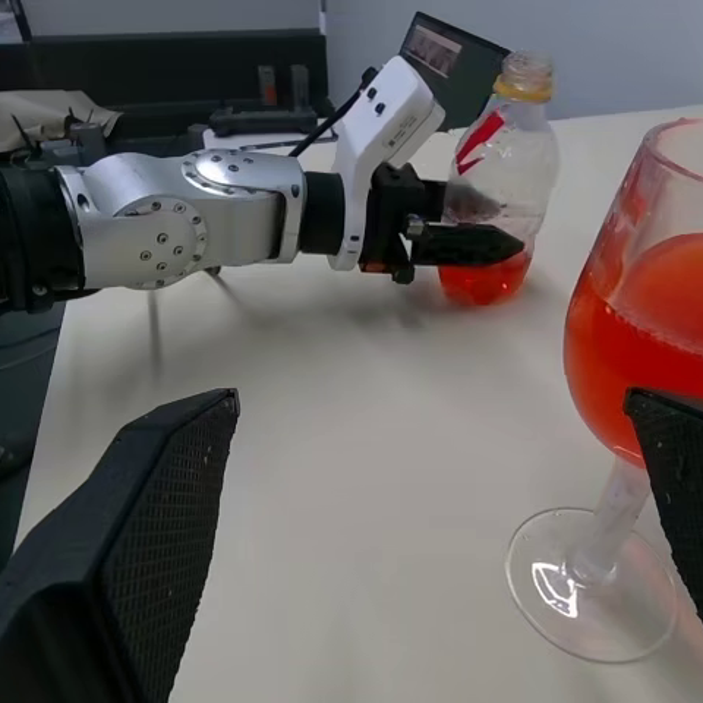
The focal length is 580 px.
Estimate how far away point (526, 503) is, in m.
0.278
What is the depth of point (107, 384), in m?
0.349
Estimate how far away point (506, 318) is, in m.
0.390
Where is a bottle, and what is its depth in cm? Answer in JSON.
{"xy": [504, 169], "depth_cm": 34.2}
